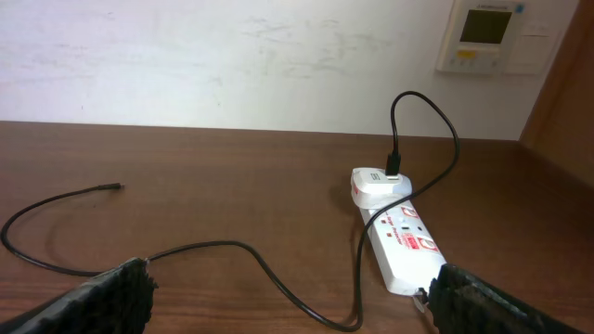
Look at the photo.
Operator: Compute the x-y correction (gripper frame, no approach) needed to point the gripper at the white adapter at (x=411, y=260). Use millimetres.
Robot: You'd move 116 millimetres to the right and 139 millimetres down.
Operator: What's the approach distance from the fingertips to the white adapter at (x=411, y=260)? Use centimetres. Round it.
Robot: 16 centimetres or so.
